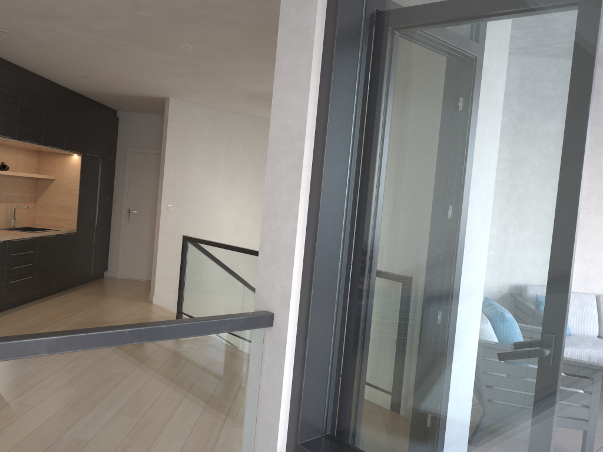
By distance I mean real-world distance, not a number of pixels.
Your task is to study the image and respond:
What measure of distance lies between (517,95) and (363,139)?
551mm

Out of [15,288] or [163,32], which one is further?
[15,288]

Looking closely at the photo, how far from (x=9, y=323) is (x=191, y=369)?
4509 millimetres

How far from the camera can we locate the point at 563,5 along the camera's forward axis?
4.46 feet

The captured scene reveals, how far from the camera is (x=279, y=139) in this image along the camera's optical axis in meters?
1.91

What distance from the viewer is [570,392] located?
1.31m

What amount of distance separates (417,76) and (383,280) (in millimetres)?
677

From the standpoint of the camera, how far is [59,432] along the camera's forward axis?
4.69ft

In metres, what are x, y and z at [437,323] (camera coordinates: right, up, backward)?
(0.42, -0.30, -1.60)

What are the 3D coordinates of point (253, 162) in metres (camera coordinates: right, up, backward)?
(-0.72, 0.94, -7.79)

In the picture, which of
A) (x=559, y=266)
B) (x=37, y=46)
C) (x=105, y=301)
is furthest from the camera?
(x=105, y=301)

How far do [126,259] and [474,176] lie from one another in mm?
7758

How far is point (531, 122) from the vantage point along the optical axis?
1.41 metres

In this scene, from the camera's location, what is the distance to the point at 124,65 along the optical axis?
16.9 ft

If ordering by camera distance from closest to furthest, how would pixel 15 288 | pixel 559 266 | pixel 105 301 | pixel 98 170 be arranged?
pixel 559 266 < pixel 15 288 < pixel 105 301 < pixel 98 170

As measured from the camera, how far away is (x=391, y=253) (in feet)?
5.68

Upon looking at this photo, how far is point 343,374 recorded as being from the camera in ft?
6.13

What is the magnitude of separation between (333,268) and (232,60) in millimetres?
3267

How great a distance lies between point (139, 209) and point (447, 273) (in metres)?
7.53

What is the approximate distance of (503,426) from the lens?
4.71 ft

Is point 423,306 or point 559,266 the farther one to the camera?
point 423,306

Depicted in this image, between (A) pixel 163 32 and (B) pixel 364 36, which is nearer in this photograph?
(B) pixel 364 36

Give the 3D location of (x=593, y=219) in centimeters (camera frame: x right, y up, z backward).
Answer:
(72, 2, -129)
